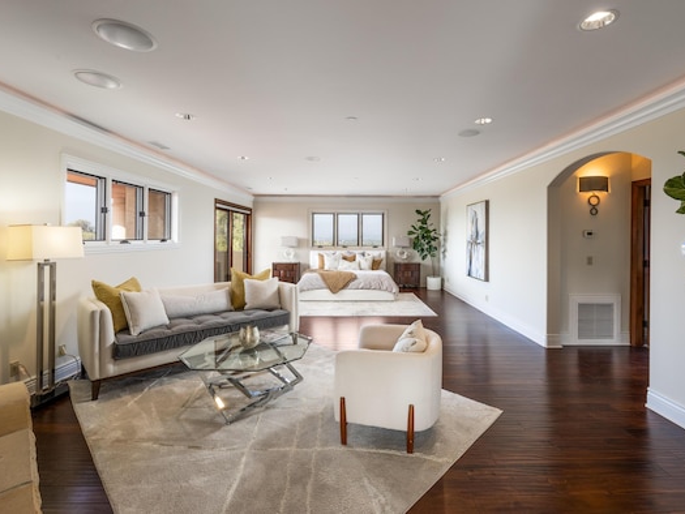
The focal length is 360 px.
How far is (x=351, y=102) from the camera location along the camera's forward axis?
3.07m

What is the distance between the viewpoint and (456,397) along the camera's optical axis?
3085mm

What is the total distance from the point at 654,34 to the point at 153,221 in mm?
5950

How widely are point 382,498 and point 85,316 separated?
2.85 m

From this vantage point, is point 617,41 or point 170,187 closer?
point 617,41

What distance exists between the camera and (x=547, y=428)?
2.58 meters

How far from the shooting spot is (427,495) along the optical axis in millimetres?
1921

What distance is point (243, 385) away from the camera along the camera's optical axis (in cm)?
320

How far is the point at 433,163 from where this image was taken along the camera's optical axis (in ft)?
18.3

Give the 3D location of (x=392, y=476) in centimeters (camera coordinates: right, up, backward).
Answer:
(29, -127, -205)

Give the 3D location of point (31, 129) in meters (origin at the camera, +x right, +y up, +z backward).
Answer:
(-2.74, 1.13, -3.32)

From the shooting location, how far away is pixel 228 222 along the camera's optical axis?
8.51 metres

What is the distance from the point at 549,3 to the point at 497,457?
2602mm

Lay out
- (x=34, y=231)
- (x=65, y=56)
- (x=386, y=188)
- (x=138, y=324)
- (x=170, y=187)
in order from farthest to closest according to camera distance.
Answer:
(x=386, y=188) > (x=170, y=187) > (x=138, y=324) > (x=34, y=231) > (x=65, y=56)

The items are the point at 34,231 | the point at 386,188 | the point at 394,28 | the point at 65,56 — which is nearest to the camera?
the point at 394,28

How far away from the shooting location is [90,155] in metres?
4.08

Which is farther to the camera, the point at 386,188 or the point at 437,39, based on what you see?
the point at 386,188

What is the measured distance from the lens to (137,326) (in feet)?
11.3

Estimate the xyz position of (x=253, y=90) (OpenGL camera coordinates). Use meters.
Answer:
(-0.70, 1.32, -2.88)

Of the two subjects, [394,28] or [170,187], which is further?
[170,187]

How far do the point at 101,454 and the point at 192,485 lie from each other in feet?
2.54

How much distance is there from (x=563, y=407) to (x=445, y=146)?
3.16 metres

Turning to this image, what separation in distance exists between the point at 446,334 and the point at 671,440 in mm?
2875
